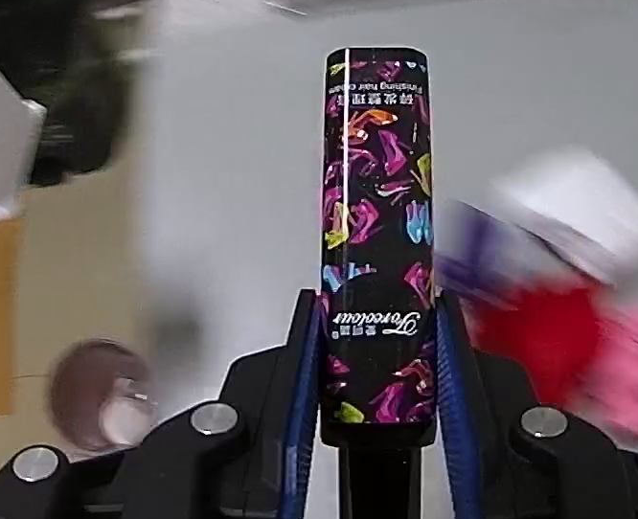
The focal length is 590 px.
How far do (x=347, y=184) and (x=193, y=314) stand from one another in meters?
0.201

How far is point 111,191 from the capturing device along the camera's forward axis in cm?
134.6

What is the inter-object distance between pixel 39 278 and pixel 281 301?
45.28 inches

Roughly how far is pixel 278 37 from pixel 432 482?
0.951 feet

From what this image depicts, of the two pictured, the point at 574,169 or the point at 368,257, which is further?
the point at 574,169

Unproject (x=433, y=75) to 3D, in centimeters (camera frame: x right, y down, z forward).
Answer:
(7.1, -11.5, 35.1)

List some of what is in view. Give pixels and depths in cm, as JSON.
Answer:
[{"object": "white wad", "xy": [594, 220], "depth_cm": 26.7}]

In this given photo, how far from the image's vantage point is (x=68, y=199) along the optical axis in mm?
1346

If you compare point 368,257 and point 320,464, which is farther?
point 320,464

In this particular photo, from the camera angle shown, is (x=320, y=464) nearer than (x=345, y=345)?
No

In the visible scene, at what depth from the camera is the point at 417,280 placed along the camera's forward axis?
113 millimetres

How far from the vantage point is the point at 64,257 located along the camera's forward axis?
1279 millimetres

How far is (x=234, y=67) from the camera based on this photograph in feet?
1.205

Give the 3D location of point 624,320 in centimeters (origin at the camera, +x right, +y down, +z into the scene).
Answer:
(13.6, 3.2, 24.1)

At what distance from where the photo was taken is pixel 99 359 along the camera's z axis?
3.373 ft

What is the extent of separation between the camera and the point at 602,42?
35.5 cm

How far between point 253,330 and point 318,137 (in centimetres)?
12.0

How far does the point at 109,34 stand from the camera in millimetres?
1334
